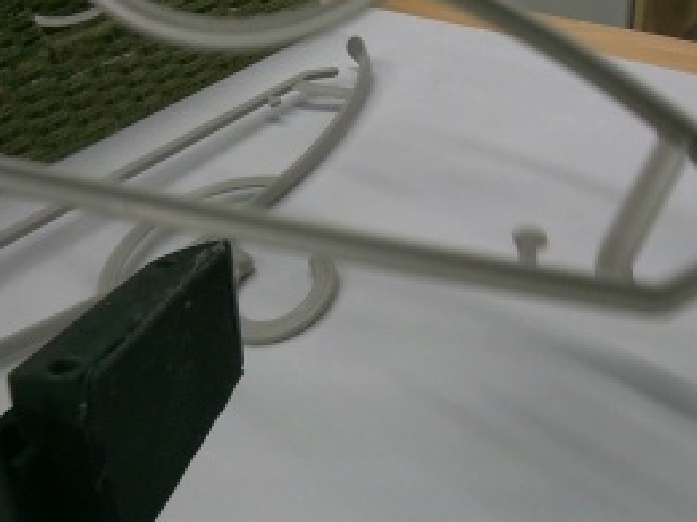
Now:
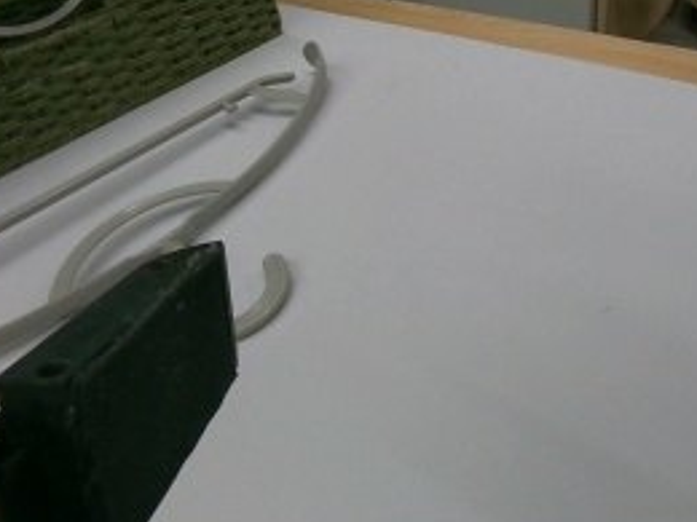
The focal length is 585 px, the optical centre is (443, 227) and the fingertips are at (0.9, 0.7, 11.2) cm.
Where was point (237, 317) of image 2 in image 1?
[281, 316]
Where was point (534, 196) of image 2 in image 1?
[583, 198]
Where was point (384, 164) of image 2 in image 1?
[430, 162]
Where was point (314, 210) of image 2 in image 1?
[360, 207]
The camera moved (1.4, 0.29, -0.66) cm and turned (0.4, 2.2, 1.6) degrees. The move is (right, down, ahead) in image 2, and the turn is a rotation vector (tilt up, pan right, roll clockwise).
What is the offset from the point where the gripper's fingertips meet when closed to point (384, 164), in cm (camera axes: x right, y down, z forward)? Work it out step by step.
Match in image 1: (430, 162)
Lens distortion: small
Corrected for the turn = (430, 162) rotated by (-0.4, -2.2, -1.6) degrees = (406, 167)
Parallax in x = 406 - 384 = 22 px
Pixels from centre = 406 - 443 = -37 px
Depth = (focal length * move right - pixels from centre * move ahead) / parallax = (585 * 1.4 - (-37) * (-0.66)) / 22 = (819 - 24.42) / 22 = 794.58 / 22 = 36.1 cm
Right of the camera = (x - centre x) * depth / focal length = (384 - 443) * 36.1 / 585 = -3.6 cm
Down from the camera = (y - centre y) * depth / focal length = (164 - 227) * 36.1 / 585 = -3.9 cm
From the fingertips = (right, down, depth) - fingertips = (-3.6, -3.9, 36.1) - (0.9, 0.7, 11.2) = (-4.5, -4.6, 24.9) cm
Between the fingers? no
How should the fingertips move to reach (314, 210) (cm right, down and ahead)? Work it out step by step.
Match in image 1: (360, 207)
Lens distortion: small
Corrected for the turn = (360, 207) rotated by (-0.4, -2.2, -1.6) degrees = (336, 214)
Parallax in x = 336 - 314 = 22 px
Pixels from centre = 336 - 443 = -107 px
Depth = (focal length * move right - pixels from centre * move ahead) / parallax = (585 * 1.4 - (-107) * (-0.66)) / 22 = (819 - 70.62) / 22 = 748.38 / 22 = 34.0 cm
Right of the camera = (x - centre x) * depth / focal length = (314 - 443) * 34.0 / 585 = -7.5 cm
Down from the camera = (y - centre y) * depth / focal length = (210 - 227) * 34.0 / 585 = -1.0 cm
From the fingertips = (right, down, depth) - fingertips = (-7.5, -1.0, 34.0) - (0.9, 0.7, 11.2) = (-8.4, -1.7, 22.8) cm
Between the fingers? no
